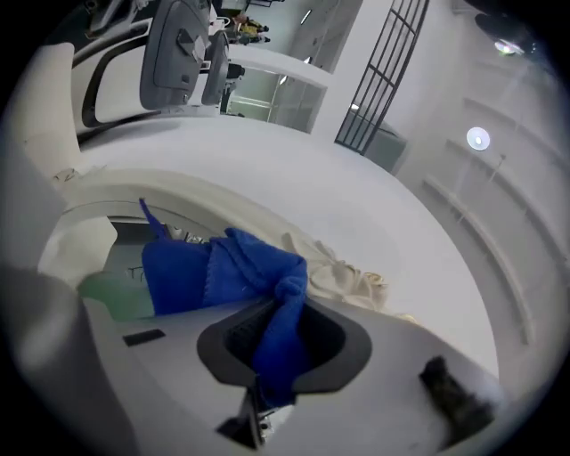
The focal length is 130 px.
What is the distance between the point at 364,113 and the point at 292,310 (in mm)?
3372

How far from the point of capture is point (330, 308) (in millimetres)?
77

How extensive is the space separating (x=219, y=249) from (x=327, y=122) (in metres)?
2.55

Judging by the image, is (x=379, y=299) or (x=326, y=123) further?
(x=326, y=123)

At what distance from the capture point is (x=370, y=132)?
224.0 centimetres

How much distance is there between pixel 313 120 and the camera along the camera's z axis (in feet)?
6.01

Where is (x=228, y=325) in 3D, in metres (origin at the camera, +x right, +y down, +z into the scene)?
(-0.031, 0.052, 0.060)

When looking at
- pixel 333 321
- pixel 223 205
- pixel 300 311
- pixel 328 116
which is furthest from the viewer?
pixel 328 116

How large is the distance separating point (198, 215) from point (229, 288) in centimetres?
9.4

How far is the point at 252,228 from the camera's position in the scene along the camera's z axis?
0.429 ft

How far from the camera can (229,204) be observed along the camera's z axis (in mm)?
143

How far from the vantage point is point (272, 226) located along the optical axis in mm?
138

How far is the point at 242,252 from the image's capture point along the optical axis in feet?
0.36

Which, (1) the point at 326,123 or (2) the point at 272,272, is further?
(1) the point at 326,123

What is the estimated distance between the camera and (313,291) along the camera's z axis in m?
0.10

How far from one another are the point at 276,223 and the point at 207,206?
78mm

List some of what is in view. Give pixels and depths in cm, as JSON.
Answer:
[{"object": "cloth", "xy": [223, 272], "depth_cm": 10.1}]

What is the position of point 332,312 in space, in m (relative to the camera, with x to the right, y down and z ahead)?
(0.028, 0.052, 0.073)
